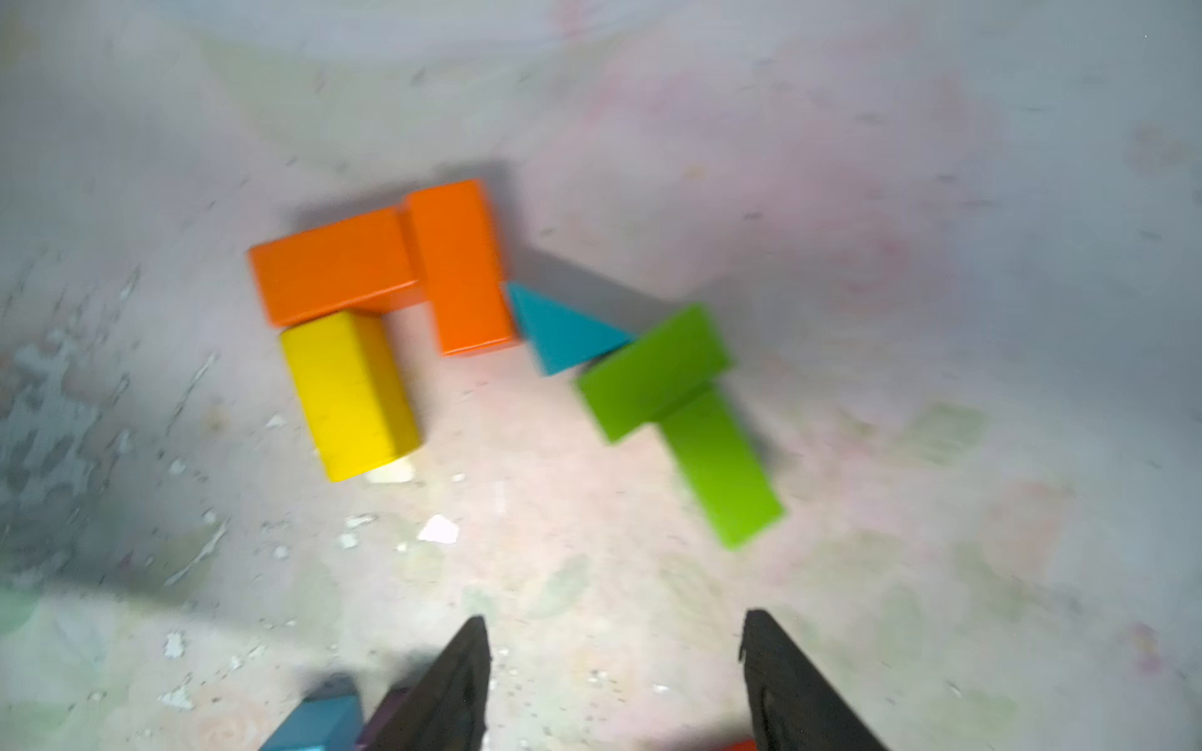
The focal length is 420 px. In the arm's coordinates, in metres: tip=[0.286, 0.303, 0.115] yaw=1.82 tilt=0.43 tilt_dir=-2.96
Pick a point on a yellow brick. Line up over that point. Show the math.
Yellow brick: at (352, 392)
Where the gripper would land: (598, 490)
Offset right in the picture: about -0.100 m
Offset up in the picture: about 0.044 m
Picture right, in the arm's axes = (cos(yaw), sin(yaw)) = (cos(1.82), sin(1.82)) = (-0.247, 0.969)
Picture up, in the arm's axes = (-sin(yaw), cos(yaw)) = (-0.969, -0.247)
Move = offset right * picture right + offset up * picture up = -0.100 * (-0.247, 0.969) + 0.044 * (-0.969, -0.247) = (-0.018, -0.108) m
Target = tip + move = (0.286, 0.303) + (-0.018, -0.108) = (0.268, 0.195) m
Distance to move = sqrt((-0.018)^2 + (-0.108)^2) = 0.109 m
Already lined up (within 0.02 m)? 0.109 >= 0.02, so no
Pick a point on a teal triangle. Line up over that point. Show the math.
Teal triangle: at (565, 333)
Where the gripper would land: (598, 490)
Offset right in the picture: about -0.015 m
Offset up in the picture: about 0.067 m
Picture right, in the arm's axes = (cos(yaw), sin(yaw)) = (cos(1.82), sin(1.82)) = (-0.247, 0.969)
Picture up, in the arm's axes = (-sin(yaw), cos(yaw)) = (-0.969, -0.247)
Move = offset right * picture right + offset up * picture up = -0.015 * (-0.247, 0.969) + 0.067 * (-0.969, -0.247) = (-0.061, -0.031) m
Target = tip + move = (0.286, 0.303) + (-0.061, -0.031) = (0.225, 0.272) m
Distance to move = sqrt((-0.061)^2 + (-0.031)^2) = 0.068 m
Already lined up (within 0.02 m)? 0.068 >= 0.02, so no
